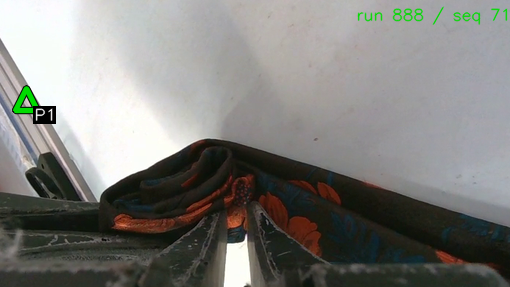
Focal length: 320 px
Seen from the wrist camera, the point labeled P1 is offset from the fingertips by 8.3 inches to the left.
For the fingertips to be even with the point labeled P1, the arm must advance 6.8 inches.
